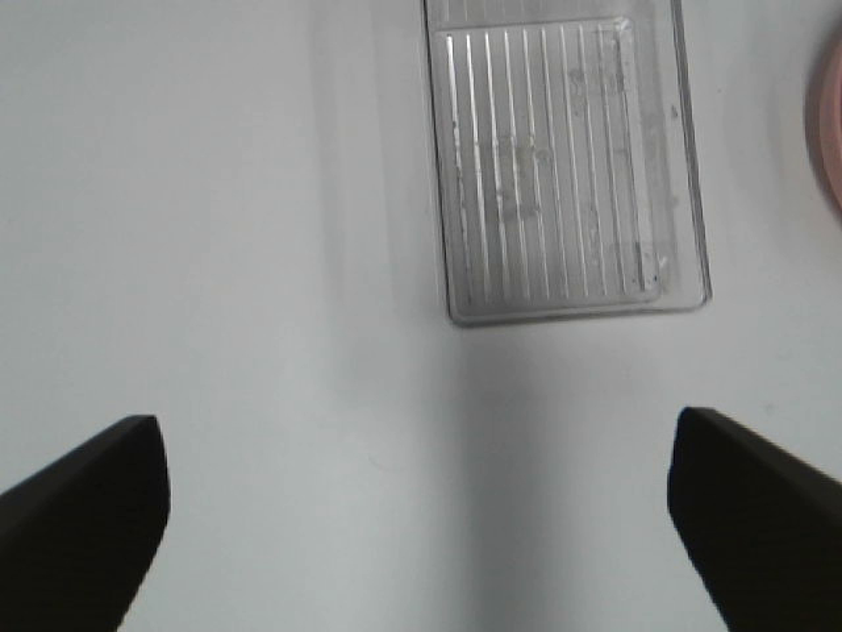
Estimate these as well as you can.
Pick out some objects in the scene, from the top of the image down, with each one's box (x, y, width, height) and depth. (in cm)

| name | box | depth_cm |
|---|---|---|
| clear plastic tray | [426, 0, 284, 325] | 38.2 |
| pink round object | [820, 45, 22, 162] | 36.4 |

